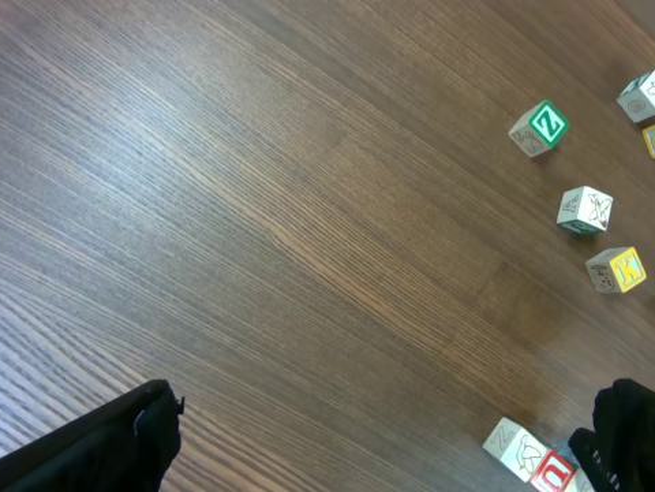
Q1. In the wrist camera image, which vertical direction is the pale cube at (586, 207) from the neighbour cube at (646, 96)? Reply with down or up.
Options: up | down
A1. down

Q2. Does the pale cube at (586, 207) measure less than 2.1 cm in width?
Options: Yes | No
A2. No

